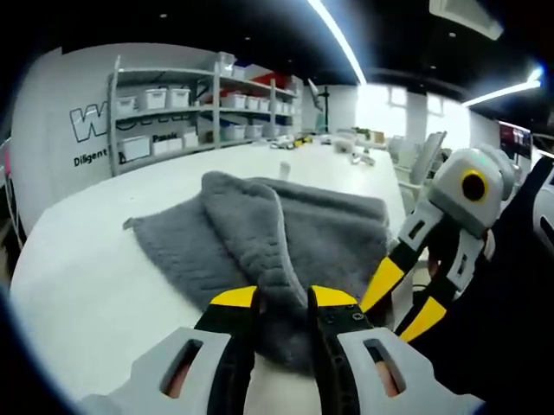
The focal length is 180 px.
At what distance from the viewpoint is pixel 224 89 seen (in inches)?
119.32

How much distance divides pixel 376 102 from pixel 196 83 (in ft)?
16.055

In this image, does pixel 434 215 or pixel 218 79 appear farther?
pixel 218 79

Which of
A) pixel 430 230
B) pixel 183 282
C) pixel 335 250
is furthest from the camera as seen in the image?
pixel 335 250

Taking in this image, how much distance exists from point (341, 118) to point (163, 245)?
605.6cm

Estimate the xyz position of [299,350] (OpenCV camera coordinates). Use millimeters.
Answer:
(14, 102, 99)

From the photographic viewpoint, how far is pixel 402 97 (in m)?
3.860

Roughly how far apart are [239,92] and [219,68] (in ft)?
3.996

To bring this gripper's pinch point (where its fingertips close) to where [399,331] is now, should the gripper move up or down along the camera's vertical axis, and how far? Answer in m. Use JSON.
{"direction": "down", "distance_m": 0.033}

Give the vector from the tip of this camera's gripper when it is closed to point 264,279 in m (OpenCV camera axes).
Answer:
(-0.011, 0.013, 0.026)

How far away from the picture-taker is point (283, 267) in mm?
156

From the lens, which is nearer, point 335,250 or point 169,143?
point 335,250

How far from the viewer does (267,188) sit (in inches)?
12.56

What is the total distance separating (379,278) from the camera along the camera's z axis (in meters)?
0.115

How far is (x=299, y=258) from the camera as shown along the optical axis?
18.6cm

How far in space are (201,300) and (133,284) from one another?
0.095 metres

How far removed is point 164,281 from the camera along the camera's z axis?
0.157 m

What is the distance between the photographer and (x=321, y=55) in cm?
322.4

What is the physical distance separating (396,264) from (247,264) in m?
0.133

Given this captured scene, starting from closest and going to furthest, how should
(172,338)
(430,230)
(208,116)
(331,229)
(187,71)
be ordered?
(172,338)
(430,230)
(331,229)
(187,71)
(208,116)

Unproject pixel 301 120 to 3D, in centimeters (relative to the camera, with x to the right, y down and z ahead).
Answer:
(68.7, -278.6, 550.9)

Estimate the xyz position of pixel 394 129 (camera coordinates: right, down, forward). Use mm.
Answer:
(3358, -2270, 4324)

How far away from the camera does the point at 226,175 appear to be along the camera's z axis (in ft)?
1.027

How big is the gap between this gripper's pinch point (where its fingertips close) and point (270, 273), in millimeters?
30

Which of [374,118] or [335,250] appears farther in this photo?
[374,118]

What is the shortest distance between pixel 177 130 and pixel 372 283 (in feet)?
10.484

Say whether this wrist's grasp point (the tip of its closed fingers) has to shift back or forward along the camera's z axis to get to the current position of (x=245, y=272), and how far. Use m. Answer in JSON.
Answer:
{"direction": "forward", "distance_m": 0.044}
